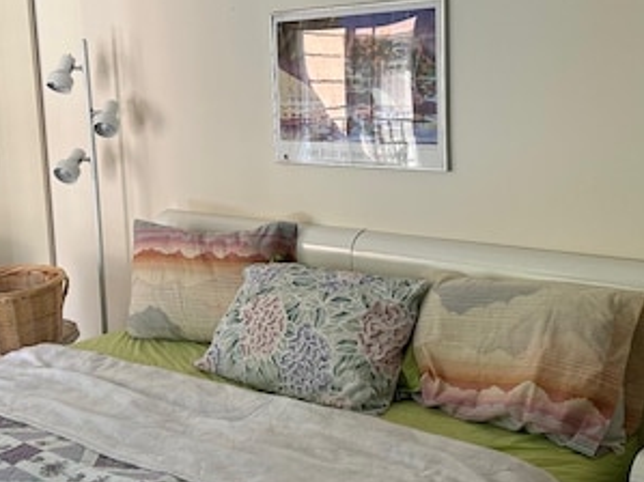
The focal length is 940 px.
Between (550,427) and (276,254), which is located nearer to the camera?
(550,427)

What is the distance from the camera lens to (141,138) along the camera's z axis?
11.8 feet

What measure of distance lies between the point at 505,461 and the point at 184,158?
1.84m

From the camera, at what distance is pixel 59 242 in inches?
159

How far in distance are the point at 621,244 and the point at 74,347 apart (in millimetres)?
1697

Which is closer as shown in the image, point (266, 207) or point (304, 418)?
point (304, 418)

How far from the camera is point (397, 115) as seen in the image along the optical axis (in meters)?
2.81

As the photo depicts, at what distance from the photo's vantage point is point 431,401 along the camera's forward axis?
2.44 metres

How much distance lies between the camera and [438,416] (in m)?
2.40

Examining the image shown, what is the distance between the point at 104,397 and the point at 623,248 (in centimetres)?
142

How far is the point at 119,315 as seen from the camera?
12.6 ft

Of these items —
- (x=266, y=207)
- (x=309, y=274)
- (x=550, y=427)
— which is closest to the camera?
(x=550, y=427)

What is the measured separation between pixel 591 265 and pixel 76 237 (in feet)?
7.53

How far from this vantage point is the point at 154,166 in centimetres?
357

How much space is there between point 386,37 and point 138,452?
4.57 ft

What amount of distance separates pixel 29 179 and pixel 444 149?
6.64 feet

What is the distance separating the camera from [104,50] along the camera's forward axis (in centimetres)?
366

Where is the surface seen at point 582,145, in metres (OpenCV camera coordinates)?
(0.68, -0.25, 2.46)

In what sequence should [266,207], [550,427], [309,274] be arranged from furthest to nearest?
[266,207], [309,274], [550,427]

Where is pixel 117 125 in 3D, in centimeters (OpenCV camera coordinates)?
(-77, -44, 351)

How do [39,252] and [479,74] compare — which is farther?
[39,252]

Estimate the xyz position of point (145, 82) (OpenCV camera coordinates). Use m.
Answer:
(-0.67, -0.60, 3.54)

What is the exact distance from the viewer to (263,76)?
10.3 ft
